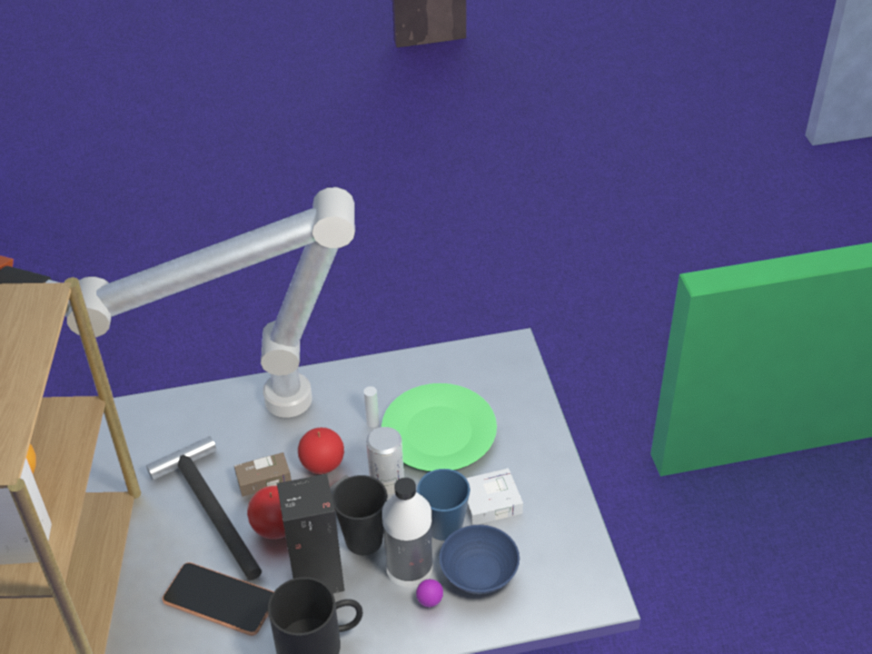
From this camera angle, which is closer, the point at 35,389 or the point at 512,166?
the point at 35,389

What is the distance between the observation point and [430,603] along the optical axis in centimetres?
183.3

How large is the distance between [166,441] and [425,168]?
2137 millimetres

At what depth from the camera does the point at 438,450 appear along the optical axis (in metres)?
2.06

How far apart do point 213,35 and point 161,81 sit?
0.32 meters

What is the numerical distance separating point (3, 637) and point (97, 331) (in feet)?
1.49

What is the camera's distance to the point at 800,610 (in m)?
2.91

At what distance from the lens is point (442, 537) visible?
1.93 meters

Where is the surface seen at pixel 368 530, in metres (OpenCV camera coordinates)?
(-0.098, 0.297, 1.865)

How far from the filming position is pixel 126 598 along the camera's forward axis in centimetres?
187.5

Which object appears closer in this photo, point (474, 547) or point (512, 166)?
point (474, 547)

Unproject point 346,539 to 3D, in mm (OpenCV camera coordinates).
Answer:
(-133, 314, 1900)

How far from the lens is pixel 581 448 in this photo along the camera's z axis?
3.25m

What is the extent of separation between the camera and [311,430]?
2.02 meters

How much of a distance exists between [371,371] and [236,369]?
1.35 metres

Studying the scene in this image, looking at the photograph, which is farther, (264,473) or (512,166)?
(512,166)

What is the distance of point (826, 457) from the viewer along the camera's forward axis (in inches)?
126.68

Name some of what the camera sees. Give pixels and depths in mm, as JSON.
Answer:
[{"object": "cylinder", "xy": [371, 406], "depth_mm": 2060}, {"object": "phone", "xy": [219, 599], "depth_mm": 1861}]
